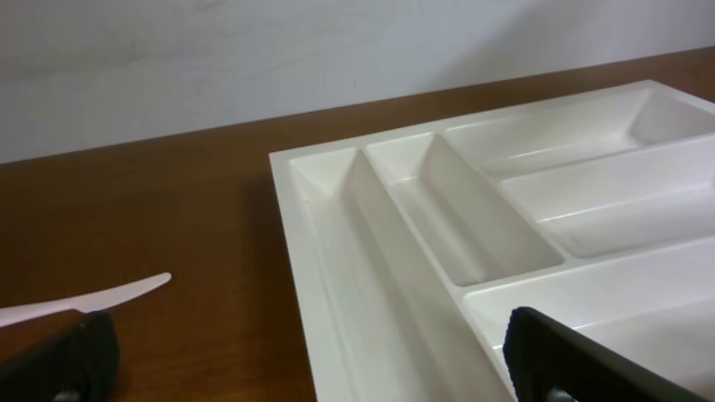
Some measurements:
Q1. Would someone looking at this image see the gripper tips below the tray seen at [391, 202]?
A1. yes

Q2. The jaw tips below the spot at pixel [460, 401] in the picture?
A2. no

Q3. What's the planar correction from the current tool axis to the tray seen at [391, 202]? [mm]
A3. right 62 millimetres, down 87 millimetres

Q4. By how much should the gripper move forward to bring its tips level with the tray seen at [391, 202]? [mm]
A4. 225 millimetres

